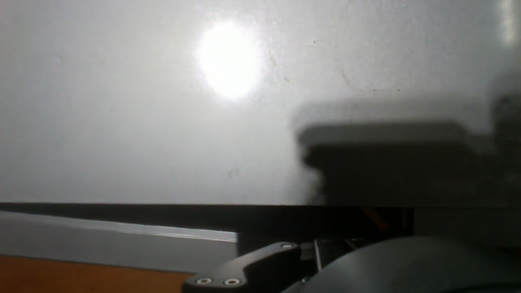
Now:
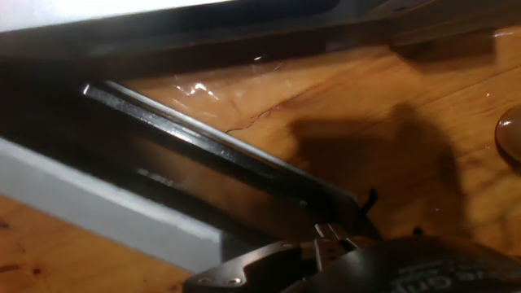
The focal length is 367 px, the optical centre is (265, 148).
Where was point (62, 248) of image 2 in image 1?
out of view
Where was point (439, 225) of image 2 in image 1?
out of view
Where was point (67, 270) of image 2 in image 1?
out of view
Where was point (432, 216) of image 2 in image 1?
out of view
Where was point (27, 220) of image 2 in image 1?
out of view
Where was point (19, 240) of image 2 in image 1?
out of view
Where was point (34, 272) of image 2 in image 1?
out of view
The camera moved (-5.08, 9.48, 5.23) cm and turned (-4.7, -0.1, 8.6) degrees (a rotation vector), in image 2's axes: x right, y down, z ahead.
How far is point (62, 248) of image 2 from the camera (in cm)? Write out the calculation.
In image 1: out of view, so can't triangulate
Depth ~ 48.1 cm
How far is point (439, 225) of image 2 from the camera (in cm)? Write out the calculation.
In image 1: out of view, so can't triangulate
Depth ~ 48.4 cm
